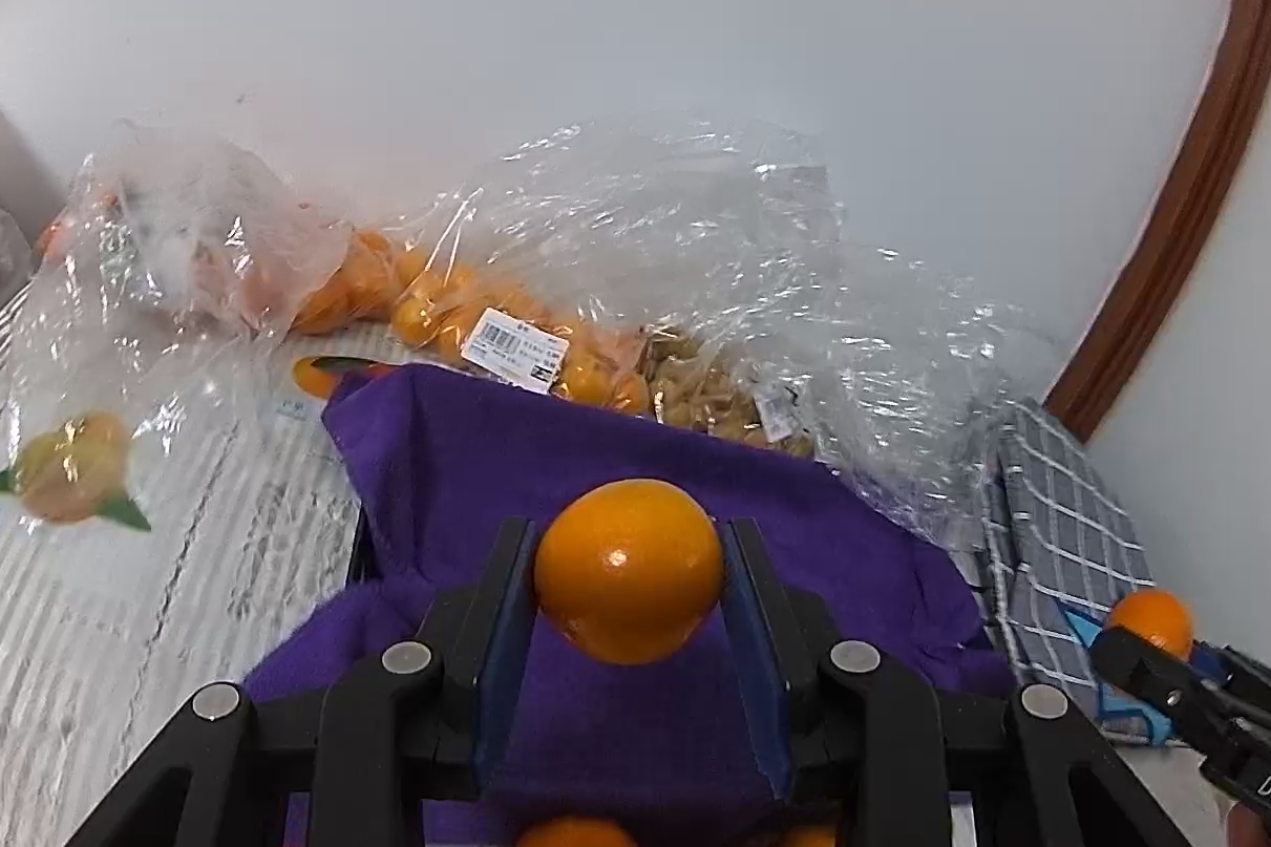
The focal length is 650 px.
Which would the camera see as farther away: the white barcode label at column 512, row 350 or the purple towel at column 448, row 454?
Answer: Depth comparison of the white barcode label at column 512, row 350 and the purple towel at column 448, row 454: the farther is the white barcode label.
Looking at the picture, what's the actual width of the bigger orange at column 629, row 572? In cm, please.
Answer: The span of the bigger orange at column 629, row 572 from edge to edge is 3.1 cm.
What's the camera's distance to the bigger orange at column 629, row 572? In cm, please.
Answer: Measured from the camera, the bigger orange at column 629, row 572 is 10.2 cm away.
